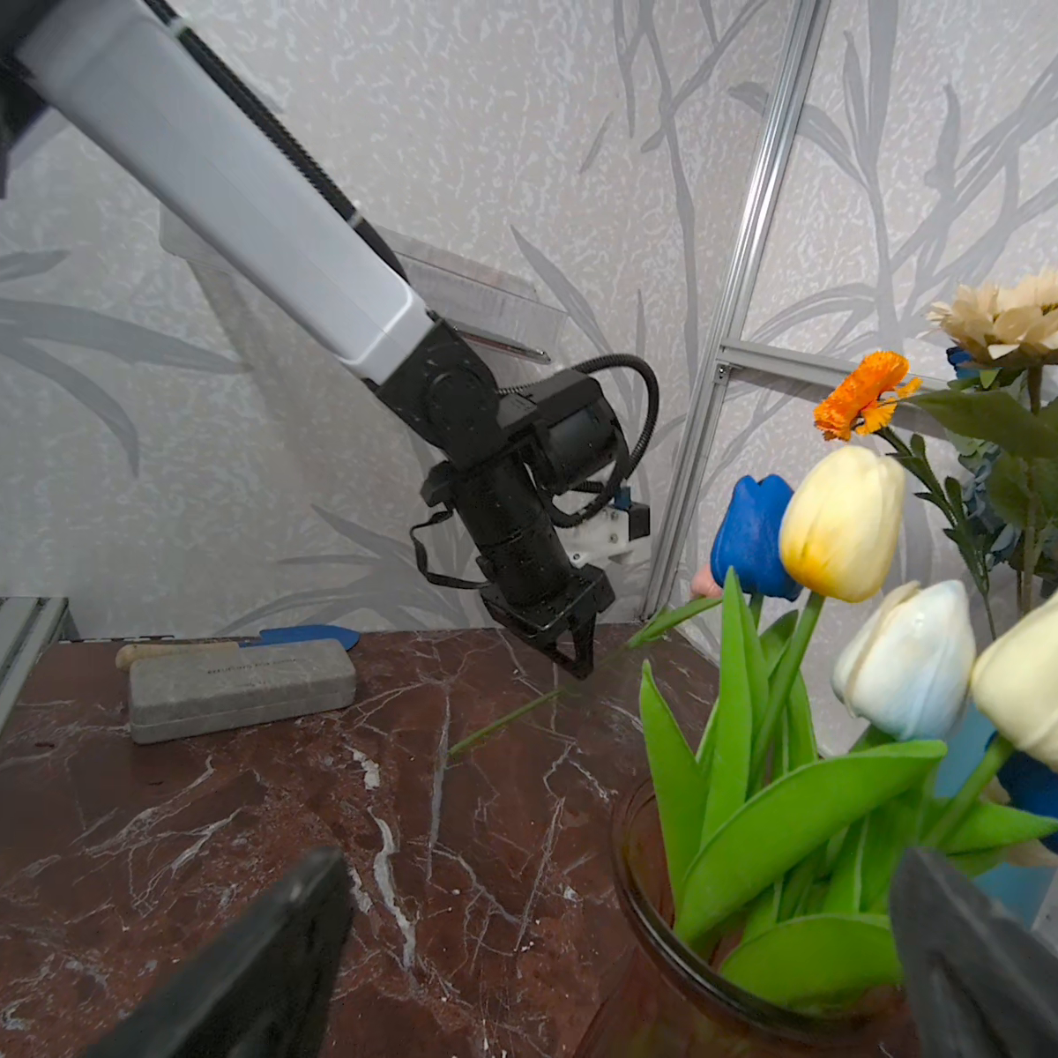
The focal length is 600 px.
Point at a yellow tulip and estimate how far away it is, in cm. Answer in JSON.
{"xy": [838, 538], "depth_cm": 17.9}
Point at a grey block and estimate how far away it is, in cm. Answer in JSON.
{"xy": [197, 692], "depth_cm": 47.0}
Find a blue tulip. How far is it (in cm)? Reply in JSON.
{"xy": [744, 545], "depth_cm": 20.2}
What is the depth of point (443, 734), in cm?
54.9
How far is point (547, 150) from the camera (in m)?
0.69
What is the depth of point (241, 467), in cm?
63.9
